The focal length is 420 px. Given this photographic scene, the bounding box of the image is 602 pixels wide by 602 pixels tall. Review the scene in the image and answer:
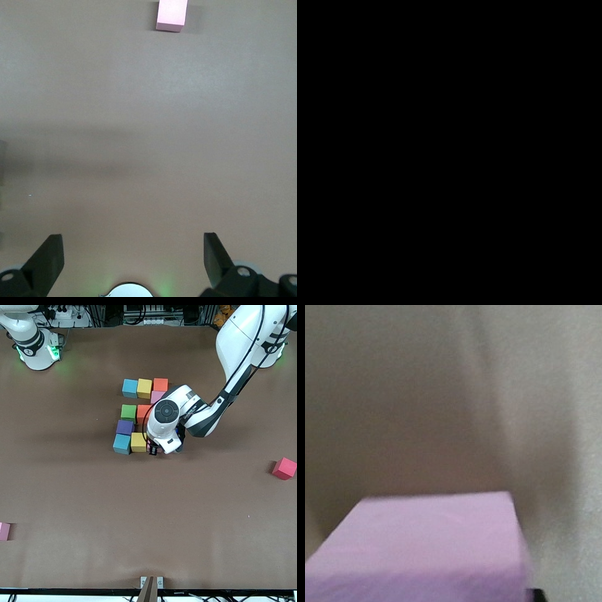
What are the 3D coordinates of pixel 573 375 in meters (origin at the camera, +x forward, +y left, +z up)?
(0.148, -0.042, 0.028)

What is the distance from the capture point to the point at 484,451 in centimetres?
15.9

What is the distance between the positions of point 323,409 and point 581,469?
10.0 cm

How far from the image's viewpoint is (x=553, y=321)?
0.14 meters

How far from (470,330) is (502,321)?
0.037 ft

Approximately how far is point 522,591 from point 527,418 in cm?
6.5

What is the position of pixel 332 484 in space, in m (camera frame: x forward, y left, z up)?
(0.170, 0.048, -0.013)

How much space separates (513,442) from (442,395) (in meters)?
0.03

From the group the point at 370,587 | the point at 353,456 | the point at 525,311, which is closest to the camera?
the point at 370,587

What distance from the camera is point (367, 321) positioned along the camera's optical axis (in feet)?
0.50

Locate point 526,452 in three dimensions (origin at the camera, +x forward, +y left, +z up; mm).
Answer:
(157, -27, 0)

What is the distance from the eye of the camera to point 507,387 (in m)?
0.15

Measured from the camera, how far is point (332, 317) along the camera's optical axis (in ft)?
0.50

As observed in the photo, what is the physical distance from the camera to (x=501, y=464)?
0.16m

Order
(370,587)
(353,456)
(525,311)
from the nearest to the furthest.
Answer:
(370,587)
(525,311)
(353,456)

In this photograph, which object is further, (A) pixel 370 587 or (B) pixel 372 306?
(B) pixel 372 306

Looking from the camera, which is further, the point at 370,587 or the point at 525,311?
the point at 525,311

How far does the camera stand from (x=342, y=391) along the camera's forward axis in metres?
0.16

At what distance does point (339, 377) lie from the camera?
6.23 inches

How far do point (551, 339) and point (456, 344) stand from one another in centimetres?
3.3

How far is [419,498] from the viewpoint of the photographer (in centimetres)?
16.6
